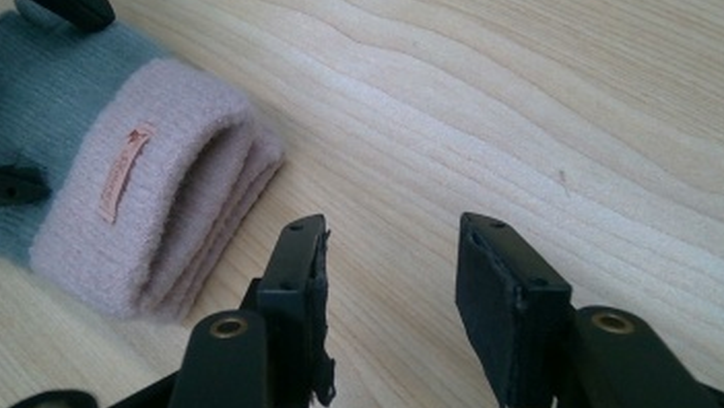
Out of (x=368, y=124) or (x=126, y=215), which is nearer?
(x=126, y=215)

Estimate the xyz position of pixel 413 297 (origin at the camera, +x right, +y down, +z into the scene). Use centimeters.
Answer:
(1.7, 3.1, 15.0)

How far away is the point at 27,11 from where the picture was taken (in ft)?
0.618

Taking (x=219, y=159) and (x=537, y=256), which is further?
(x=219, y=159)

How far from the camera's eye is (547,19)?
0.579ft

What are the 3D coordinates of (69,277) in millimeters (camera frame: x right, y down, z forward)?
(-91, 23, 136)

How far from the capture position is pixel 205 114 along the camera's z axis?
5.49 inches

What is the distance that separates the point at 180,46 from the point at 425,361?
165mm

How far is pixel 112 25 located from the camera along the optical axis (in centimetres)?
18.8

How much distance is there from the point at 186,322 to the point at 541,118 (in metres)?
0.147

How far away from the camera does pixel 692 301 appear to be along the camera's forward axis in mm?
139

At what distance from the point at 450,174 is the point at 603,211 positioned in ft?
0.170

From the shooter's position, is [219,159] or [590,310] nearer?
[590,310]

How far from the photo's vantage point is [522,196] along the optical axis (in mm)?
156

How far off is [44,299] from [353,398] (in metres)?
0.124

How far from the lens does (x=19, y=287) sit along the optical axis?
0.170m

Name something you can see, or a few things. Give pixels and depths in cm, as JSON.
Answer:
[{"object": "pink cuff", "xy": [170, 213], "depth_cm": 14.3}]

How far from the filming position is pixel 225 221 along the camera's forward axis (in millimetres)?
155
